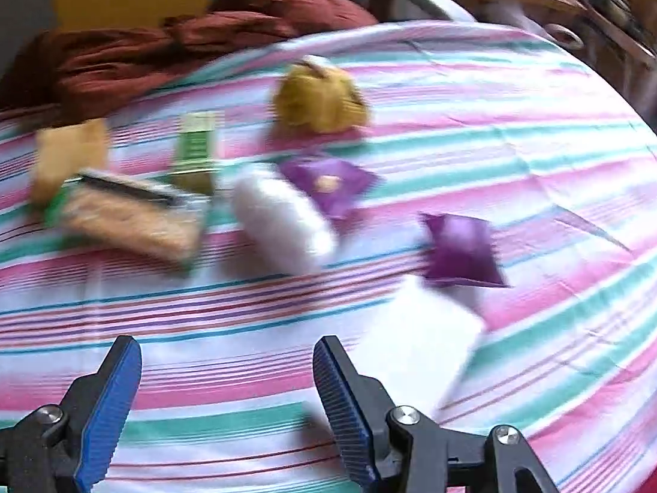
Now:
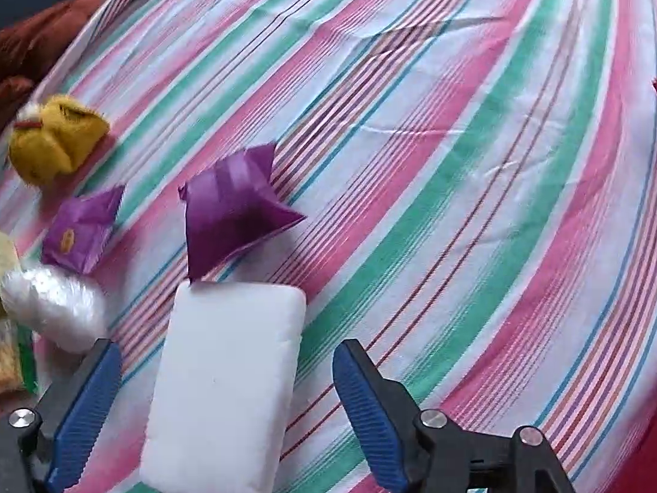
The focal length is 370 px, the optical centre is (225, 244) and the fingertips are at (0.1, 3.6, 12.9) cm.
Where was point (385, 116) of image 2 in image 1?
[550, 261]
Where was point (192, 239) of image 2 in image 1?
[442, 251]
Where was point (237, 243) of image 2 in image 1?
[463, 274]
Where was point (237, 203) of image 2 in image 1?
[479, 252]
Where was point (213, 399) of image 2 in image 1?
[413, 362]
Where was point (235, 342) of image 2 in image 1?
[442, 333]
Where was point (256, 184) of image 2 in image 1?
[493, 247]
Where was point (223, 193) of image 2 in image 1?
[475, 240]
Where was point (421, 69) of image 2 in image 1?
[577, 248]
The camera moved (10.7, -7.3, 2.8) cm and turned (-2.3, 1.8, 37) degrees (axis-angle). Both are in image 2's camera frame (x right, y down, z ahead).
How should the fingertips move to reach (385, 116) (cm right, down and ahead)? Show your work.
Match in image 1: (550, 261)
Lens distortion: too large to triangulate
Depth by eye ≈ 16.8 cm
Right of the camera ≈ 8.2 cm
Down from the camera ≈ -6.5 cm
Offset = (right, down, depth) - fingertips = (8.2, -6.5, 16.8) - (0.1, 3.6, 12.9) = (8.1, -10.1, 3.9) cm
Between the fingers? no
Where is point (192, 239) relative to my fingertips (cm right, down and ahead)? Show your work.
Match in image 1: (442, 251)
Lens distortion: too large to triangulate
Depth by eye ≈ 15.7 cm
Right of the camera = (x - centre x) × depth / focal length = (192 - 225) × 15.7 / 370 = -1.4 cm
Down from the camera = (y - centre y) × depth / focal length = (239 - 244) × 15.7 / 370 = -0.2 cm
Offset = (right, down, depth) - fingertips = (-1.4, -0.2, 15.7) - (0.1, 3.6, 12.9) = (-1.5, -3.8, 2.8) cm
Between the fingers? no
